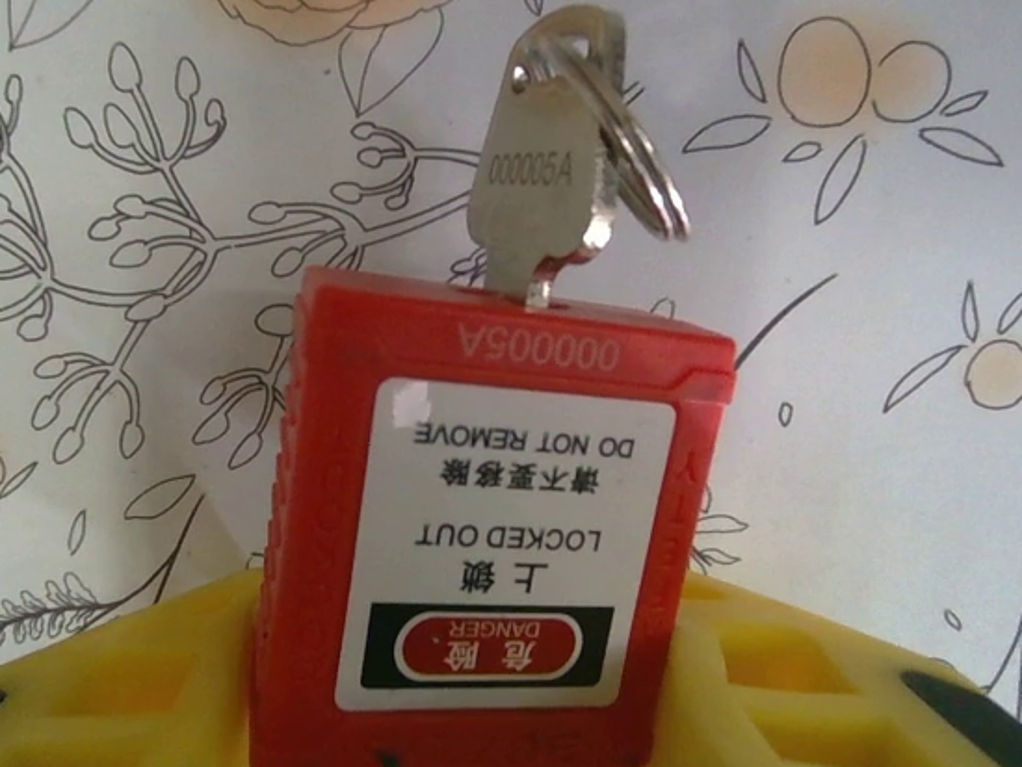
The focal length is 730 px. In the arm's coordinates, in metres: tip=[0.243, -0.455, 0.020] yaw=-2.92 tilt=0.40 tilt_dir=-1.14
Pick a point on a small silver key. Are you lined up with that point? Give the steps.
Small silver key: at (565, 151)
Spot straight below the gripper: (447, 603)
Error right in the picture ≈ 0.014 m
Error up in the picture ≈ 0.053 m
Picture right, in the arm's axes = (cos(yaw), sin(yaw)) = (cos(-2.92), sin(-2.92)) = (-0.976, -0.220)
Picture up, in the arm's axes = (-sin(yaw), cos(yaw)) = (0.220, -0.976)
Move = error right * picture right + error up * picture up = 0.014 * (-0.976, -0.220) + 0.053 * (0.220, -0.976) = (-0.002, -0.055) m
Target = tip + move = (0.243, -0.455) + (-0.002, -0.055) = (0.241, -0.510) m
Distance to move = sqrt((-0.002)^2 + (-0.055)^2) = 0.055 m
Lined up (within 0.02 m)? 0.055 >= 0.02, so no
